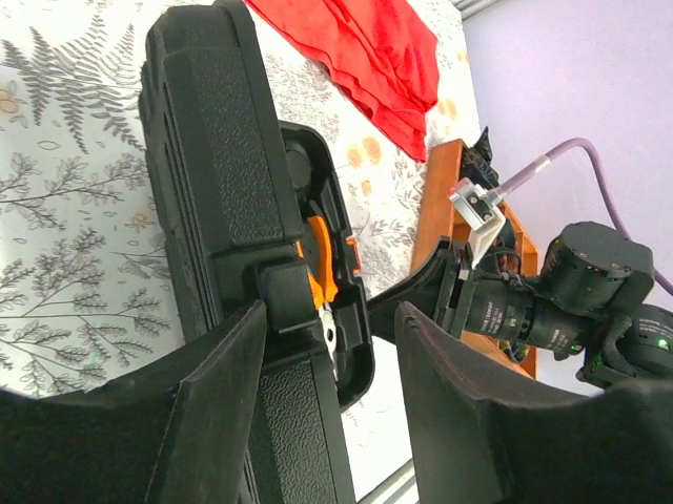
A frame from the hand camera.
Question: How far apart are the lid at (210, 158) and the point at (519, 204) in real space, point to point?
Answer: 774 mm

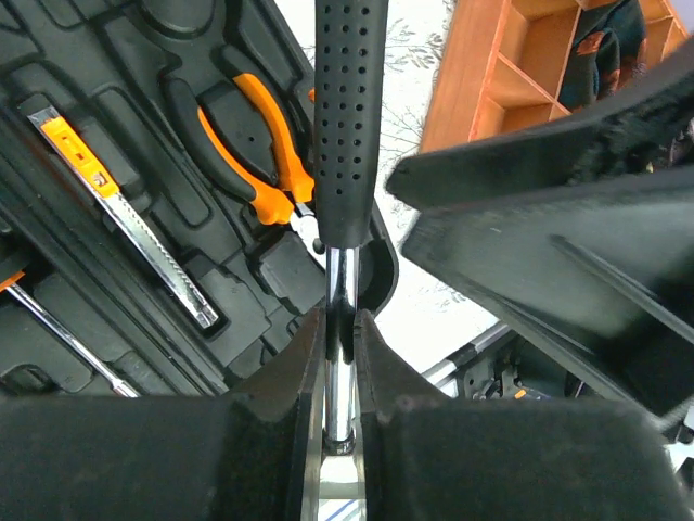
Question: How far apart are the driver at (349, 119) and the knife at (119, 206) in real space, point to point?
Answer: 136 mm

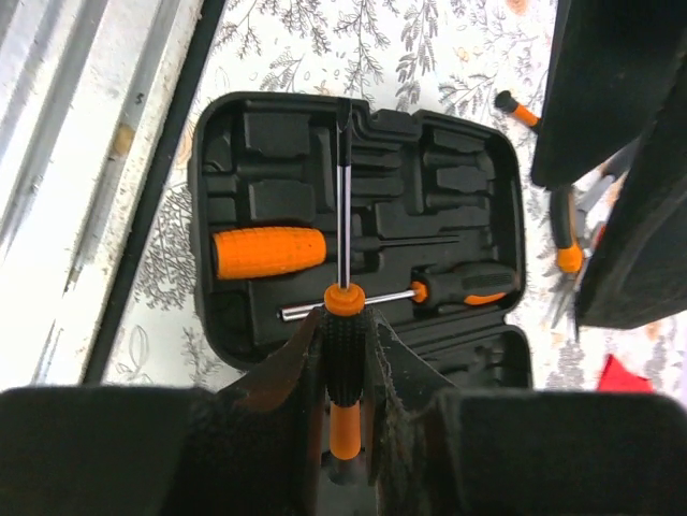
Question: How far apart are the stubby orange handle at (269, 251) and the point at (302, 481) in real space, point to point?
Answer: 162 mm

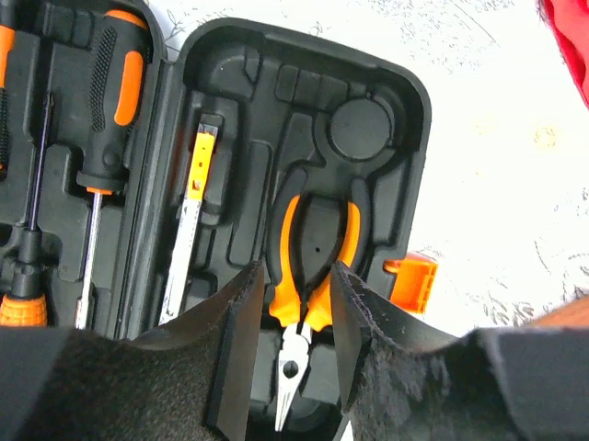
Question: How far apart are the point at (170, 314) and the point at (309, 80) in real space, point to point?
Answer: 168 mm

